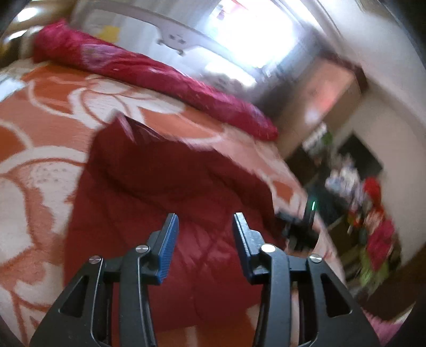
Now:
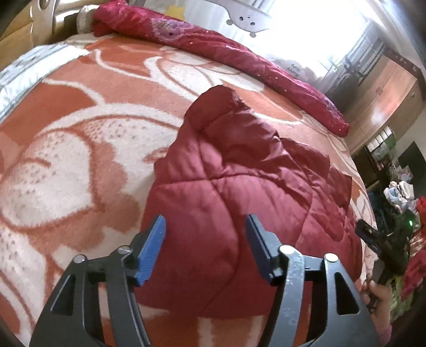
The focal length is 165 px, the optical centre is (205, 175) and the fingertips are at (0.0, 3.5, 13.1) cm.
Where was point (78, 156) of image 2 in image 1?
[16, 201]
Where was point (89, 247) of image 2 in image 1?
[37, 280]
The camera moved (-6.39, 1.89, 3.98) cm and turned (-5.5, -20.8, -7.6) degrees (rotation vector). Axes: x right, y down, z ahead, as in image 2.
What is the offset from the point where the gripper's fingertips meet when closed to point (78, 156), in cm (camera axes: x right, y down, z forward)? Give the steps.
In image 1: (16, 201)
Lens distortion: too large to triangulate
Depth by eye: about 20.3 cm
Right of the camera: about -20.0 cm
Down from the camera: about -2.9 cm
Offset = (right, down, depth) - fingertips = (-20.0, -2.9, 20.3) - (0.0, 3.5, 13.1) = (-20.0, -6.4, 7.2) cm
Between the fingers? no
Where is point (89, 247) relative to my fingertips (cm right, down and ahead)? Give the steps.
In image 1: (37, 280)
Lens distortion: too large to triangulate
Depth by eye: about 15.0 cm
Right of the camera: about -14.1 cm
Down from the camera: about 8.8 cm
Offset = (right, down, depth) - fingertips = (-14.1, 8.8, 15.0) - (0.0, 3.5, 13.1) = (-14.1, 5.3, 1.9) cm
Between the fingers? no
